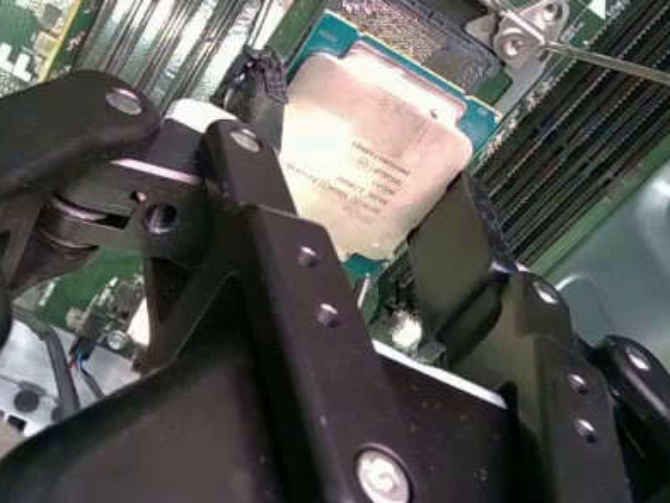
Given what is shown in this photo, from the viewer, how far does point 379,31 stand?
183mm

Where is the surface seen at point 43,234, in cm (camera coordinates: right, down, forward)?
(-4.3, -0.3, 9.8)

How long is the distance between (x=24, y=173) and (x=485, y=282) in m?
0.08

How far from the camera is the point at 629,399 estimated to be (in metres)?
0.11

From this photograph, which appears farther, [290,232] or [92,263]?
[92,263]

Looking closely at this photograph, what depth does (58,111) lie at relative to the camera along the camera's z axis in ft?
0.30

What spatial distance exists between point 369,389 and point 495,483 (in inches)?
0.83

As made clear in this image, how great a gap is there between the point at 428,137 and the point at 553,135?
0.08 metres

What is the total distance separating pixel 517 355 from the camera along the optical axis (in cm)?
10.4

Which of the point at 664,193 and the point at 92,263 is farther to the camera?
the point at 92,263

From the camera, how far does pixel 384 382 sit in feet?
0.24

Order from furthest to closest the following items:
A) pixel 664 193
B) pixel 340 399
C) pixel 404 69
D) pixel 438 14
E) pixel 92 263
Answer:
pixel 92 263, pixel 664 193, pixel 438 14, pixel 404 69, pixel 340 399

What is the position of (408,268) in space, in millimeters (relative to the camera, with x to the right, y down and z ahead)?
(25, 6, 235)

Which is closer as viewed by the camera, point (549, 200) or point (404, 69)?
point (404, 69)

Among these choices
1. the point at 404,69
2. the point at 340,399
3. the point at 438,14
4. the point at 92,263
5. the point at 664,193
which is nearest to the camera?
the point at 340,399

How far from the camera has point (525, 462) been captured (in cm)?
8.2

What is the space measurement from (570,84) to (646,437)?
4.60 inches

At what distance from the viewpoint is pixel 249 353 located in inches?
3.04

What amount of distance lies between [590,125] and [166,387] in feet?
0.56

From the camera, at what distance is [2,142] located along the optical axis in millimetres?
81

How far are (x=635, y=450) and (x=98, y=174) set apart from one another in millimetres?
92

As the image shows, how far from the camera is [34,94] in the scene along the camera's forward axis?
0.302 ft

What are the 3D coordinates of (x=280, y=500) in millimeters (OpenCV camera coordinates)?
(-5, 23, 64)
